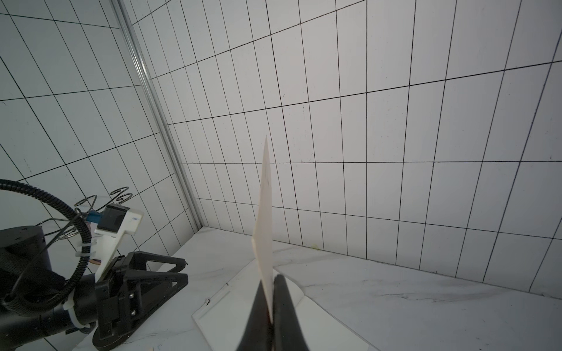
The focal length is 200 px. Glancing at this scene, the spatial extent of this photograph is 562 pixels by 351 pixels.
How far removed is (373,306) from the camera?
1.623 feet

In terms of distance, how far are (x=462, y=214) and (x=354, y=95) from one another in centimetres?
36.1

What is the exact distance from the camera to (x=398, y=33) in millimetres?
391

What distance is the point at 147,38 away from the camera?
69.4 cm

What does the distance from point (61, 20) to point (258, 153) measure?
66.6cm

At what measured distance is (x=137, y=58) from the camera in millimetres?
730

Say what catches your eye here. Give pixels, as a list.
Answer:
- card [265, 227]

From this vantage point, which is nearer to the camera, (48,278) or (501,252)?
(48,278)

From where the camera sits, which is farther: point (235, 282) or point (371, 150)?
point (235, 282)

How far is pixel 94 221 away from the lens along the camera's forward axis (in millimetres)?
270

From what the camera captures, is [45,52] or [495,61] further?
[45,52]

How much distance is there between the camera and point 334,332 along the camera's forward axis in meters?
0.459

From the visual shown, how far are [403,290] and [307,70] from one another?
1.920 feet

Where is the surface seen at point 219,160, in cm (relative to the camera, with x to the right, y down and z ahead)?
(-20.1, -5.2, 75.3)

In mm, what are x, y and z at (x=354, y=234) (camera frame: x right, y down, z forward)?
(252, 171, 608)

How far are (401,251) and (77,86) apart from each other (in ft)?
3.464

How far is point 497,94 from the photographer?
360mm

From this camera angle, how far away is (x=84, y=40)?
23.97 inches
